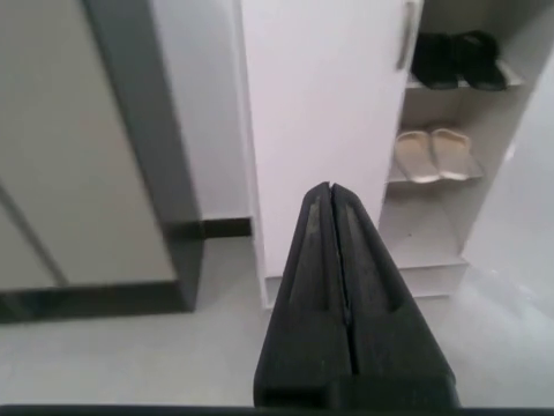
spatial distance the surface at column 46, row 388 to the surface at column 30, row 318 ... 23.0 centimeters
spatial distance the surface at column 309, row 150 to the surface at column 507, row 118 ... 46.7 centimeters
distance camera to the surface at column 354, row 34 ... 59.4 centimeters
